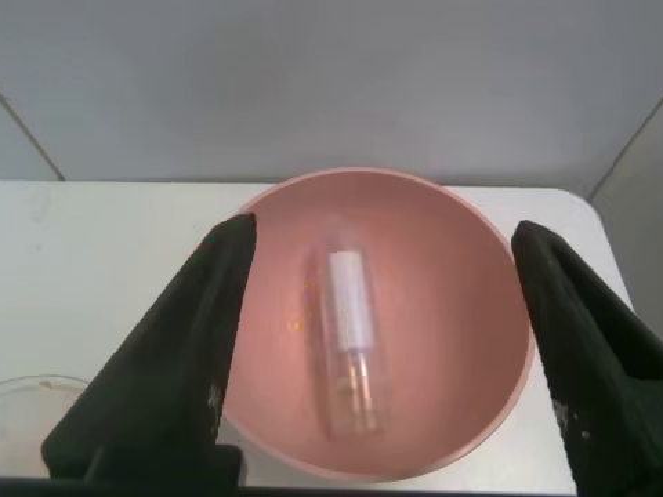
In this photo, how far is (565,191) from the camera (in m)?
0.34

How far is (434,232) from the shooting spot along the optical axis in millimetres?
240

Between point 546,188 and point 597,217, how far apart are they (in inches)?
1.64

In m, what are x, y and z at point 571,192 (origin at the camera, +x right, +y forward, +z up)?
(0.183, 0.336, 0.043)

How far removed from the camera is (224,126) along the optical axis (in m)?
0.28

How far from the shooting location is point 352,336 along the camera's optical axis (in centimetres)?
22.4

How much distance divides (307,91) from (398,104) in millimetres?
55

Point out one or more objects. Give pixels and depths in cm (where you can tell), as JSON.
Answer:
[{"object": "clear tube", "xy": [347, 338]}, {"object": "bowl", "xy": [460, 276], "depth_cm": 23.7}]

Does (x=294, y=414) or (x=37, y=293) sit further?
(x=37, y=293)

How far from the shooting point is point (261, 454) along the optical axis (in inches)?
9.22

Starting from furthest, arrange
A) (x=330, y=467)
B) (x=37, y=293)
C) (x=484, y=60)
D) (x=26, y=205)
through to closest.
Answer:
(x=26, y=205)
(x=37, y=293)
(x=484, y=60)
(x=330, y=467)

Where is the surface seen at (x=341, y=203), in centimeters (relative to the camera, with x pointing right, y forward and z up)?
(0.6, 24.1, 2.4)

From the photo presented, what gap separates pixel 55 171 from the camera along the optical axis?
32.4 cm

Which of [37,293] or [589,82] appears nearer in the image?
[589,82]

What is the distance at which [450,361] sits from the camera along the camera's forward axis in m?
0.23

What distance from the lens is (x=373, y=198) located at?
0.784ft

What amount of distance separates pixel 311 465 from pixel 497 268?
12.4 centimetres

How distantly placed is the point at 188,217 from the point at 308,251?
0.11 m
